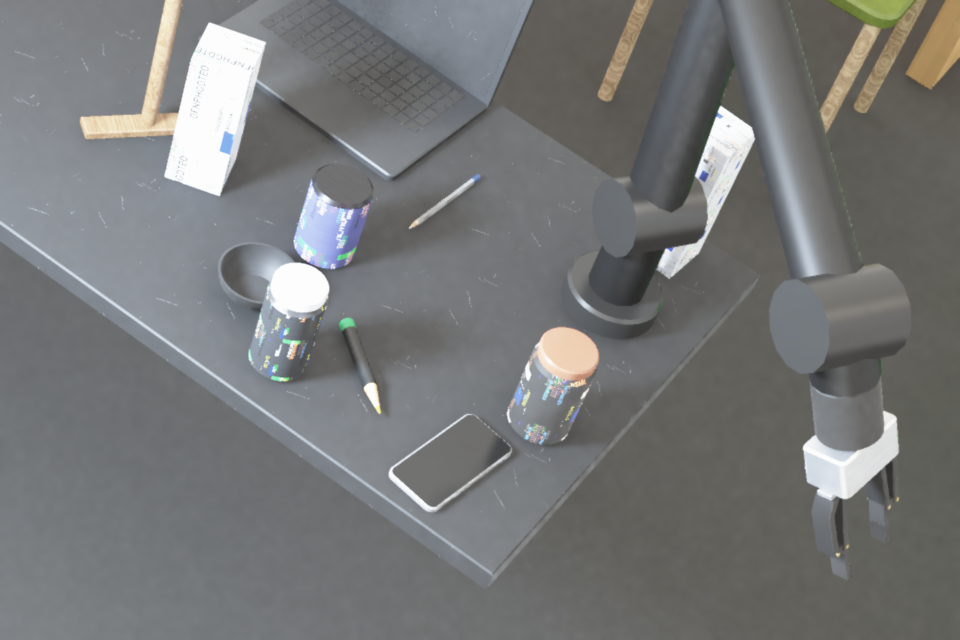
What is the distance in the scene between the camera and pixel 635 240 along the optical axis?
2452 millimetres

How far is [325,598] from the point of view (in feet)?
9.801

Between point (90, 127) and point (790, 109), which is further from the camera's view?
point (90, 127)

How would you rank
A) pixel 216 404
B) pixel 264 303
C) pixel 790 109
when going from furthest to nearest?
pixel 216 404 > pixel 264 303 > pixel 790 109

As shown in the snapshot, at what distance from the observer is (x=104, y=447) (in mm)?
3061

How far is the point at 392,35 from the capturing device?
2830 mm

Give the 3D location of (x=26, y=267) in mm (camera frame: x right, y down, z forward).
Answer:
(-694, -80, 3252)

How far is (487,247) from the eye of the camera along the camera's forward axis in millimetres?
2629

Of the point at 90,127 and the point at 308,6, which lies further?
the point at 308,6

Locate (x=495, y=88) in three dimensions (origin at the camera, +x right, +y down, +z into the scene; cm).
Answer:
(2.0, -30.2, 277.5)

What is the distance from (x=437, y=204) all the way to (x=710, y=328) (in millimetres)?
373

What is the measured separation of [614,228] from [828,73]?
1.784m

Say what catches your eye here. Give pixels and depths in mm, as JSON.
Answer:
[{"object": "phone", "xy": [450, 462], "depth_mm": 2367}, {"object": "marker", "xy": [360, 360], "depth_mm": 2423}]

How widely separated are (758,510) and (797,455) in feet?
0.496

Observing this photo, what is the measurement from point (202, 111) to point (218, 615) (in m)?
0.786

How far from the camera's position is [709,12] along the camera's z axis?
228.8 centimetres

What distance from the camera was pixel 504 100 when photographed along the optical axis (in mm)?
3827

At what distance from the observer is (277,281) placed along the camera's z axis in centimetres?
230.9
